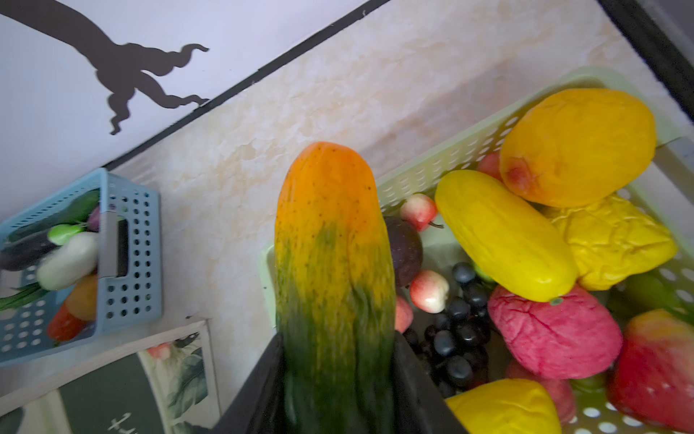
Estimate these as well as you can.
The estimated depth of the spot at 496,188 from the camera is 18.3 cm.
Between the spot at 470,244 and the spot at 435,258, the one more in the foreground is the spot at 470,244.
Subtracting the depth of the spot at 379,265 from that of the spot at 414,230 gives 13.0 cm.
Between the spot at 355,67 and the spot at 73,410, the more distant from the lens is the spot at 355,67.
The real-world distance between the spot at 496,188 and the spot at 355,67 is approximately 23.6 cm.
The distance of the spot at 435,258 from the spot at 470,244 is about 6.7 cm.
